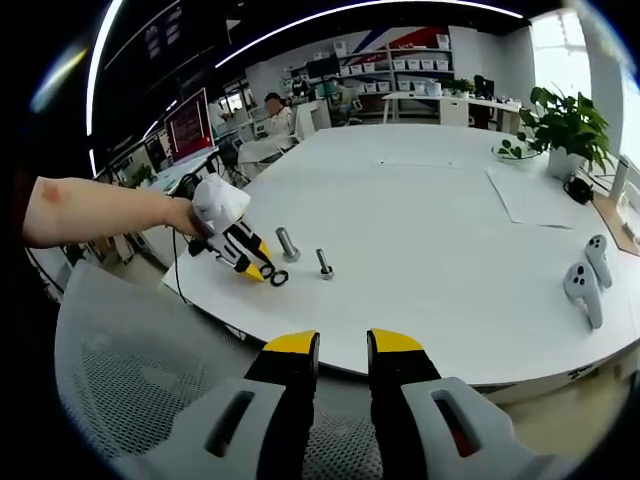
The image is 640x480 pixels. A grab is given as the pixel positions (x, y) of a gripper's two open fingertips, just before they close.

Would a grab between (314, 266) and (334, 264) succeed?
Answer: Yes

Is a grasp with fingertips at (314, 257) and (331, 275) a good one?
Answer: Yes

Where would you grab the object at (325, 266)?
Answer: [[314, 268], [333, 261]]

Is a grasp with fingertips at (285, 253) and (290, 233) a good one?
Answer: Yes

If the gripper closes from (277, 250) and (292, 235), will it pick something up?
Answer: Yes

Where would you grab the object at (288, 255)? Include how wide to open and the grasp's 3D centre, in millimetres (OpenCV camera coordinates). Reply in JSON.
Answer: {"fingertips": [[275, 245], [297, 241]], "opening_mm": 43, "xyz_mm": [-87, 6, 375]}

